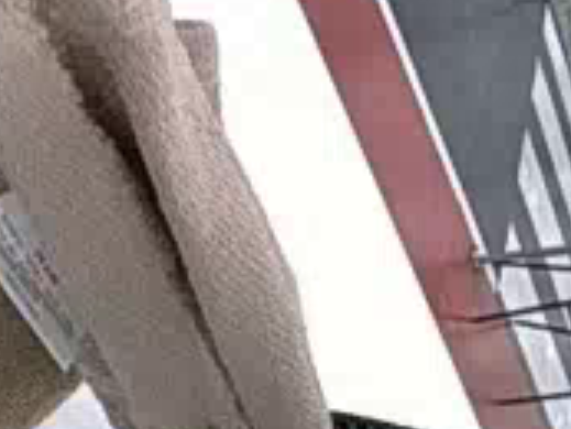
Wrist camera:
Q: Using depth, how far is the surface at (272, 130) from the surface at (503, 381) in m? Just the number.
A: 3.64
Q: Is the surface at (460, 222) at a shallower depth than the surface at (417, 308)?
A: No
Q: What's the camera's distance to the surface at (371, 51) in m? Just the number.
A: 2.98
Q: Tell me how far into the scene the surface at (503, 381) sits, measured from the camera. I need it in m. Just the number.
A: 3.80
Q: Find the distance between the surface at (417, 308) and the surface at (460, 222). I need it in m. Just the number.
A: 3.10
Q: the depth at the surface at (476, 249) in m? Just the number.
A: 3.75
